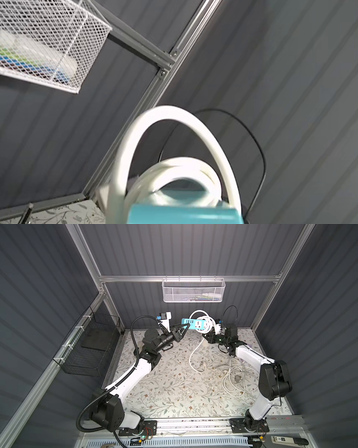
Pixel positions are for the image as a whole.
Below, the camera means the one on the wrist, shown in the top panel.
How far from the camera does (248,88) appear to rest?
73.2 cm

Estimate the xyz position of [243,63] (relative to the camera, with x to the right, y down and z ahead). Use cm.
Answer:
(16.9, -11.8, 74.5)

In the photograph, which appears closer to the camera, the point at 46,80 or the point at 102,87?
the point at 46,80

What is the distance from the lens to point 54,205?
28.61 inches

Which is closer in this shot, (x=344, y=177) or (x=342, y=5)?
(x=344, y=177)

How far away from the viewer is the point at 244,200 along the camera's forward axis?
702mm

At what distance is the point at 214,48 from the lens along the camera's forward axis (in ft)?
2.565

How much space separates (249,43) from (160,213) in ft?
2.377

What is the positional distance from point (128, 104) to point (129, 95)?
37 mm

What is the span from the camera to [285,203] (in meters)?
0.667

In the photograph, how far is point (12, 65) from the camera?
0.338 m

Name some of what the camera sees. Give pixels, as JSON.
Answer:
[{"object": "thick white cord", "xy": [167, 113]}]

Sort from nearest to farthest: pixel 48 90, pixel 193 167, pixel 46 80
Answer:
1. pixel 193 167
2. pixel 46 80
3. pixel 48 90

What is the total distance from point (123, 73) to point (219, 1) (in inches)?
12.86

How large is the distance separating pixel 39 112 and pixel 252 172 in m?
0.504

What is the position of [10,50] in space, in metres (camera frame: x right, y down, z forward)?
(-0.213, -0.072, 0.359)

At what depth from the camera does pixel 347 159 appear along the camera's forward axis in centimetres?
62.7

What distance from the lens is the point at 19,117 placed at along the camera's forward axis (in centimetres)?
52.8
